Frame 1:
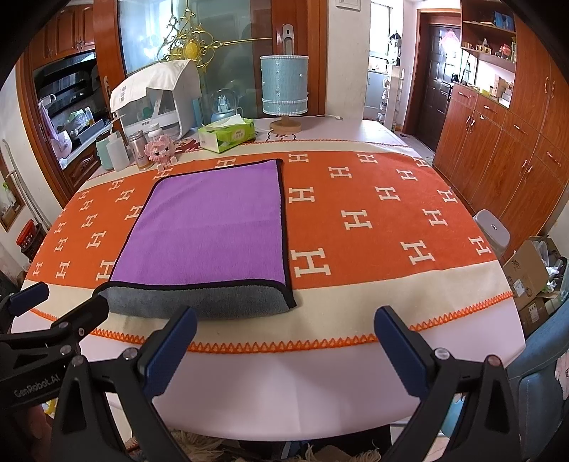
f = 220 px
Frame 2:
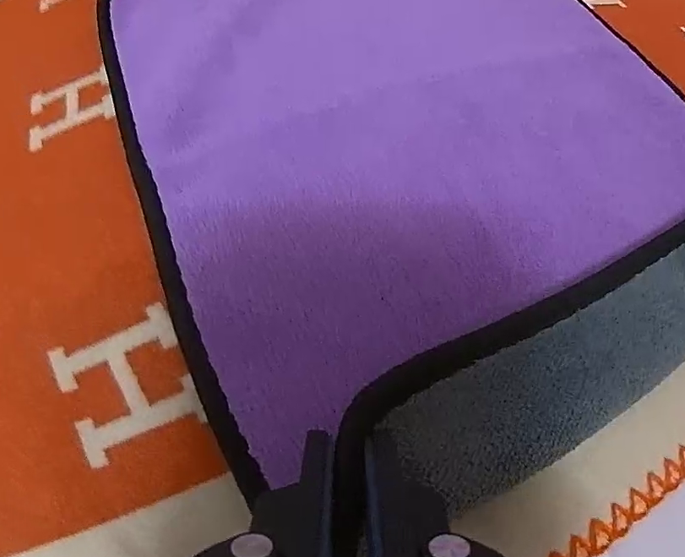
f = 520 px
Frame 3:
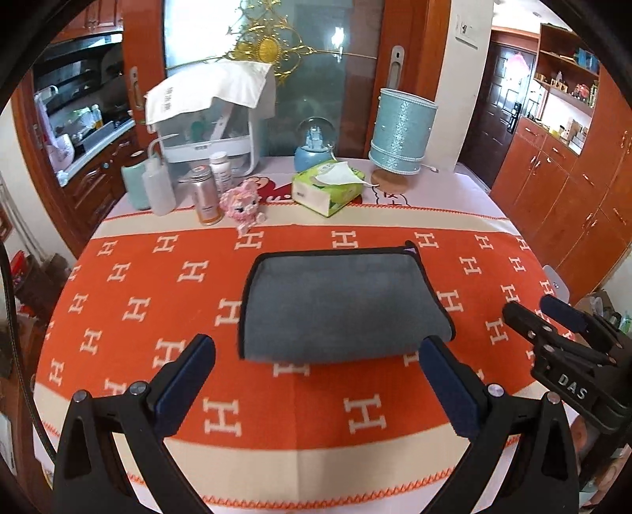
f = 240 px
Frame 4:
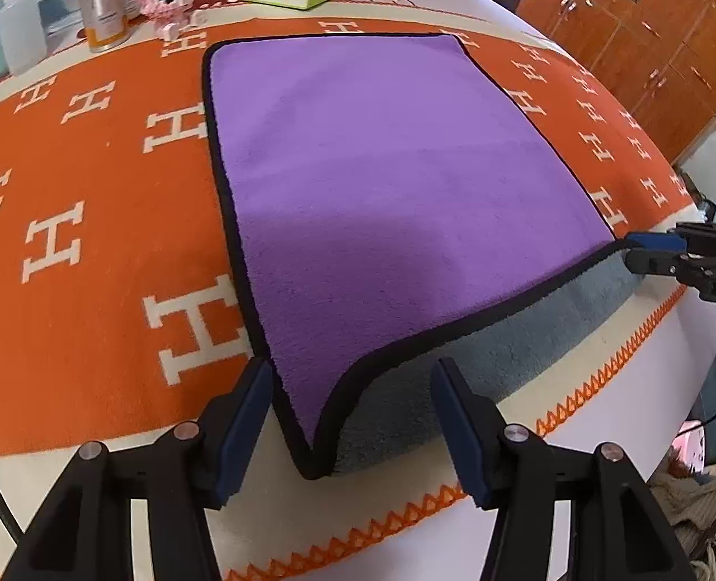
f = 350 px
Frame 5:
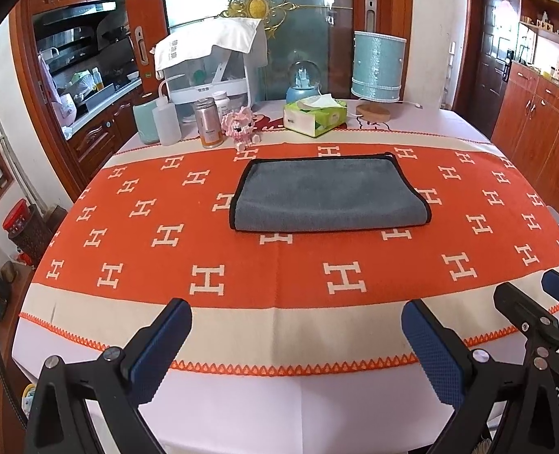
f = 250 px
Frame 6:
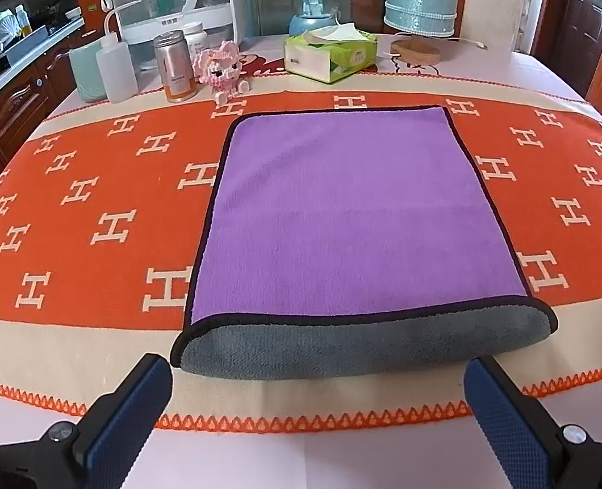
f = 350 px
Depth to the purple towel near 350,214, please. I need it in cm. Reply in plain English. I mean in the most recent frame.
32.5 cm or so.
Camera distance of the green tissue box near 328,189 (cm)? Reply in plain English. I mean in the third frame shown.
Its depth is about 44.2 cm.
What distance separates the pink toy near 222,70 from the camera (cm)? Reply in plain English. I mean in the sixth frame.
Close to 45.8 cm.
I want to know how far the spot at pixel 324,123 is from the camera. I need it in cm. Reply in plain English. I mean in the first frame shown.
Roughly 66.8 cm.
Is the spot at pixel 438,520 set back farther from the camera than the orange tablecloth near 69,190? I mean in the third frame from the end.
No
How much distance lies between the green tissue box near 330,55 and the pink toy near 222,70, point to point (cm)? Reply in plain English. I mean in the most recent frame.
~16.1 cm
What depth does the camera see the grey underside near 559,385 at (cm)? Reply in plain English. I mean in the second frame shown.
I'd say 14.1 cm.
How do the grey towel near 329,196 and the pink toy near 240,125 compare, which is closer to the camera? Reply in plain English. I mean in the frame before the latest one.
The grey towel is closer.
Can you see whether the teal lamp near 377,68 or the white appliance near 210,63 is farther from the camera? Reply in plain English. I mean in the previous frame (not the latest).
The farther one is the white appliance.
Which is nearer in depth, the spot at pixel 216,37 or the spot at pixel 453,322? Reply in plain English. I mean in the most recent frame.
The spot at pixel 453,322 is closer.
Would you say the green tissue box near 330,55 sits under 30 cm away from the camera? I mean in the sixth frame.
No
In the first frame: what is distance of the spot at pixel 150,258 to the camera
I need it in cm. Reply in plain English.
The depth is 29.6 cm.
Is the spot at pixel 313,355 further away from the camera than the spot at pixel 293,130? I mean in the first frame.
No
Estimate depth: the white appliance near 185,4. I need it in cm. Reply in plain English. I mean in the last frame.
Around 52.8 cm.
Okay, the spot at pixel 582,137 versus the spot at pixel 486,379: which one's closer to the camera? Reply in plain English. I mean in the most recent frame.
The spot at pixel 486,379 is the nearer one.
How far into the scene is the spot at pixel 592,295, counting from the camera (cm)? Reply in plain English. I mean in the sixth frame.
I'd estimate 25.5 cm.
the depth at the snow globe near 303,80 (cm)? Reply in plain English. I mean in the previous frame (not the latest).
Its depth is about 61.1 cm.
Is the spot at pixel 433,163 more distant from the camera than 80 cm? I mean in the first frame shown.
Yes
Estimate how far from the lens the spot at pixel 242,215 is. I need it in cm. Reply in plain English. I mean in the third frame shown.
About 41.8 cm from the camera.
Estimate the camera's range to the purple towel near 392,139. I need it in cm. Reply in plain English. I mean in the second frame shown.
Close to 20.6 cm.
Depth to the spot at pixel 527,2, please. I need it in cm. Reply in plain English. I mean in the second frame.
It's roughly 27.7 cm from the lens.
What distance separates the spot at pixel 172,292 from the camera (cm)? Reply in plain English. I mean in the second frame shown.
Approximately 16.9 cm.
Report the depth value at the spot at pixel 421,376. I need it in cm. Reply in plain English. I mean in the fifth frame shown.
The spot at pixel 421,376 sits about 20.2 cm away.
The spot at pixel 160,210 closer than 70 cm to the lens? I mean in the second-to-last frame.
Yes
